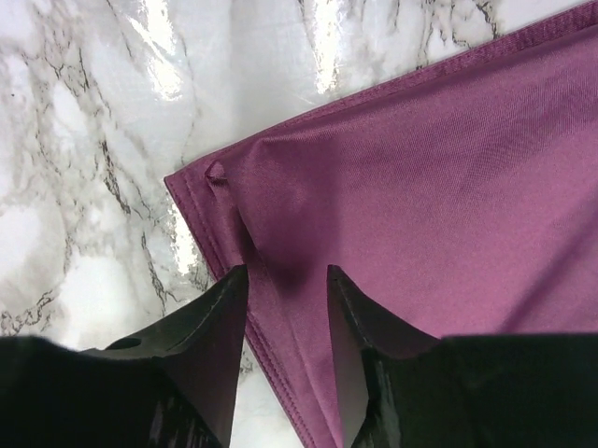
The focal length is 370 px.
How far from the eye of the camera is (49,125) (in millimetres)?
140

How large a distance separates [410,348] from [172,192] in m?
0.114

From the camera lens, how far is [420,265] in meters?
0.169

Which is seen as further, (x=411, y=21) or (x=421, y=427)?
(x=411, y=21)

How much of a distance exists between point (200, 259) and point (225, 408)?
2.82 inches

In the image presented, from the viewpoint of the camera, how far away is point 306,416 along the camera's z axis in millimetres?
197

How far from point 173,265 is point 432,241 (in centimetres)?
11.6

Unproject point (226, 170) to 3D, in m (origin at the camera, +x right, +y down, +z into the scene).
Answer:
(-0.030, -0.022, 0.147)

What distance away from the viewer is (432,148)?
15.0cm

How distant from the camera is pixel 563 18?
0.141 meters

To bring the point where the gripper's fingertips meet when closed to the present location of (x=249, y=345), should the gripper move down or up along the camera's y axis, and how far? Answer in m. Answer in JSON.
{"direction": "down", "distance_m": 0.038}

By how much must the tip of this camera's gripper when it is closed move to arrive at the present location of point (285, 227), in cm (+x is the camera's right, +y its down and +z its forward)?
(-0.1, -1.9, 0.8)

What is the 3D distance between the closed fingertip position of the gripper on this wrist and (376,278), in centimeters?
4.7

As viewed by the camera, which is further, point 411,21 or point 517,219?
point 517,219

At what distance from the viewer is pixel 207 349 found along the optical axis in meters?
0.088

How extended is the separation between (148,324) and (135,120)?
92 millimetres

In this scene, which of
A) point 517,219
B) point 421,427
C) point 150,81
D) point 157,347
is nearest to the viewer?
point 421,427

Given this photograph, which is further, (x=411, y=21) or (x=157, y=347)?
(x=411, y=21)

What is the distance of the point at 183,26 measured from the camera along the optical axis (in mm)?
133

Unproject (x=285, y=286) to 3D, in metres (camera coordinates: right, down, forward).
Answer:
(-0.007, 0.027, 0.168)

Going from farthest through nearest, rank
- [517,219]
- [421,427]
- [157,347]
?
1. [517,219]
2. [157,347]
3. [421,427]

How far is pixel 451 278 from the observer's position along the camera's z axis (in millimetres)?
172

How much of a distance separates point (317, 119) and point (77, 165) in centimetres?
9.8

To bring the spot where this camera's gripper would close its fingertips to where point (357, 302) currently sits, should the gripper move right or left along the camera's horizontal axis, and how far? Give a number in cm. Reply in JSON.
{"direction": "right", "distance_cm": 2.2}

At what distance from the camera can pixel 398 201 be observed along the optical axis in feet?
0.519

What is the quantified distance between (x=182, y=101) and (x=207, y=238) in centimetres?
5.6

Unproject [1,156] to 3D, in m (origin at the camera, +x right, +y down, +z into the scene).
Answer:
(-0.118, -0.027, 0.142)
